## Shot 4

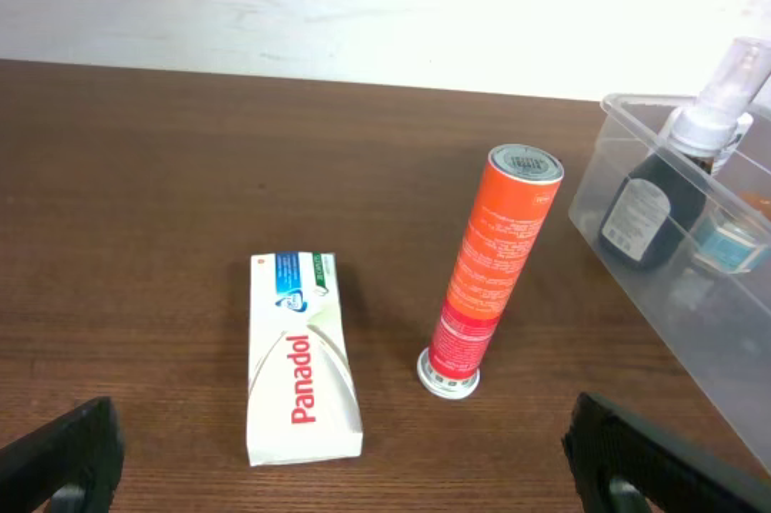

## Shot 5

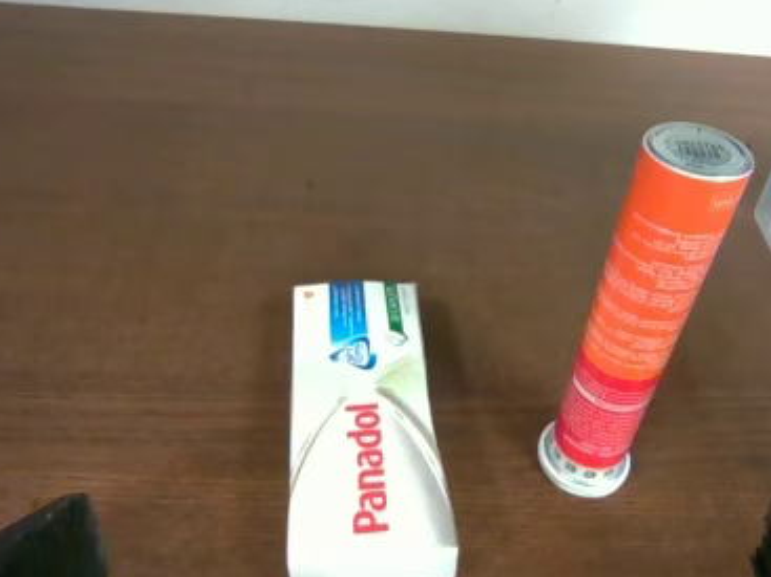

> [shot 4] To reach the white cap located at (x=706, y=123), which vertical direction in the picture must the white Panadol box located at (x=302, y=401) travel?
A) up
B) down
A
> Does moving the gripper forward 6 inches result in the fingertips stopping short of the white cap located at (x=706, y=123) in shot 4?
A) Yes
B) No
A
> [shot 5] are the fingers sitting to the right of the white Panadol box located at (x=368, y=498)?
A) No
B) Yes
B
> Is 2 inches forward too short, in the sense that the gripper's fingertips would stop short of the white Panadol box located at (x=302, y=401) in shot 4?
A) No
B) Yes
B
